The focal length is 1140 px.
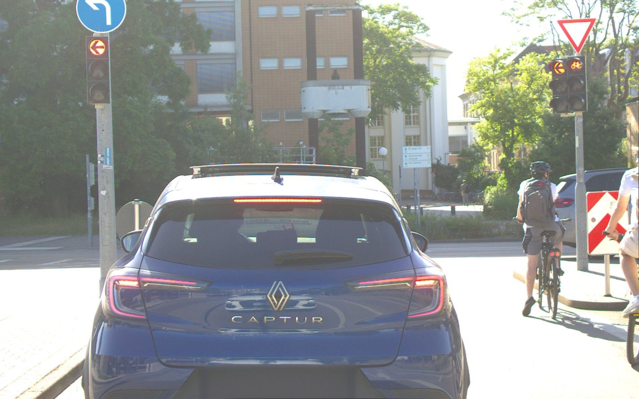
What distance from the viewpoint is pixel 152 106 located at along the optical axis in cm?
5349

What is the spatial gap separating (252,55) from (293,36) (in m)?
3.10

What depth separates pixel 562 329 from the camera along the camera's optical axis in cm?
1183

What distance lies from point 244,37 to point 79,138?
99.9 feet

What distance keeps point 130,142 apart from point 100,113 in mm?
3266

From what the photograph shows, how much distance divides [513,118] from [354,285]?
2878 inches

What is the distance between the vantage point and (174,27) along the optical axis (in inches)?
2345

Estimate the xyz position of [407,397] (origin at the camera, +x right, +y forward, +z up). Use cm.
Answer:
(39, 489, -86)

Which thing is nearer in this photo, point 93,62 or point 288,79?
point 93,62

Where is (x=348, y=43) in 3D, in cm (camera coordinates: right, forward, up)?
(218, 7960, 1053)

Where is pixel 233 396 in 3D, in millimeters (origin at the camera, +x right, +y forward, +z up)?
(-361, 4873, -853)

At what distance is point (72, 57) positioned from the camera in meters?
51.0

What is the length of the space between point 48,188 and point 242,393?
48570mm

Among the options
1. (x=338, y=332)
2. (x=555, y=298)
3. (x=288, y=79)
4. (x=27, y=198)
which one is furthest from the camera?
(x=288, y=79)

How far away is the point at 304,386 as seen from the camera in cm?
498

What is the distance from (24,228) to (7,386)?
149 feet

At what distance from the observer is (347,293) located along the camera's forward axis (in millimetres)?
4955

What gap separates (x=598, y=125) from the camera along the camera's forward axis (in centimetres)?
3839

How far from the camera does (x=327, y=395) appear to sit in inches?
189

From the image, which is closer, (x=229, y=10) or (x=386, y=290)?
(x=386, y=290)

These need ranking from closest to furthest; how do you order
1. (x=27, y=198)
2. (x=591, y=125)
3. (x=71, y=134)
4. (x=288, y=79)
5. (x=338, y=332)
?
(x=338, y=332) < (x=591, y=125) < (x=71, y=134) < (x=27, y=198) < (x=288, y=79)

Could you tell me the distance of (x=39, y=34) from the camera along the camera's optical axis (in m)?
50.0

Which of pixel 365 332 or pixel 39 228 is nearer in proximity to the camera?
pixel 365 332
